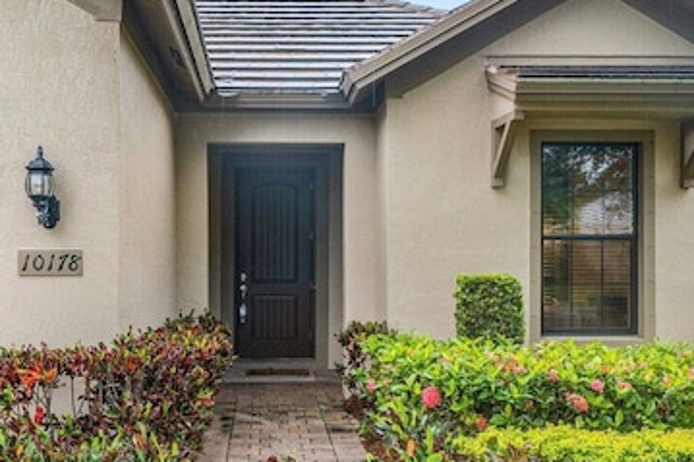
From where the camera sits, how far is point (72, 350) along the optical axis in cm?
500

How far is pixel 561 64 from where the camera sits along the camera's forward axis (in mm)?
8343

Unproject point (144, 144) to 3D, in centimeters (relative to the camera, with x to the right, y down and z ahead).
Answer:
(-198, -85, 647)

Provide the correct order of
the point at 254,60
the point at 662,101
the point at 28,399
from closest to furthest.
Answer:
1. the point at 28,399
2. the point at 662,101
3. the point at 254,60

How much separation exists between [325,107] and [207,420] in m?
4.62

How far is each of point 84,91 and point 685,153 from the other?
22.2 feet

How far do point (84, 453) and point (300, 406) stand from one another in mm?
4477

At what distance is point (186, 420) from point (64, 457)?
145 centimetres

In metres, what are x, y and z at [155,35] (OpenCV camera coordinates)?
(-1.88, -1.92, 6.50)

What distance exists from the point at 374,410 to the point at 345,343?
192 centimetres

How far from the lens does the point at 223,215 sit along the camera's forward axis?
393 inches

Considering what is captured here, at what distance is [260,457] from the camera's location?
19.6 ft

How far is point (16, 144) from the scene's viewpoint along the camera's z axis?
5.19 metres

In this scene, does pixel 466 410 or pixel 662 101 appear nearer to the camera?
pixel 466 410

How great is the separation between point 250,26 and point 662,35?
564cm

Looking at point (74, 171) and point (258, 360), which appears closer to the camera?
point (74, 171)

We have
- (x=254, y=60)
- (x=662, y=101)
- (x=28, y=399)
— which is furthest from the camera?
(x=254, y=60)

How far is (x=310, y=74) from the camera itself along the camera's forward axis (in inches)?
356

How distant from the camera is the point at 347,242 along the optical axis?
29.8ft

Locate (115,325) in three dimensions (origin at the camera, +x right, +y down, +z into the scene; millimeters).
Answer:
(-1872, 763, 5356)

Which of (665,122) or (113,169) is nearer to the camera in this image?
(113,169)

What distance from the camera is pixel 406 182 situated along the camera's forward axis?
322 inches

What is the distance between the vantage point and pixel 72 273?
527 cm
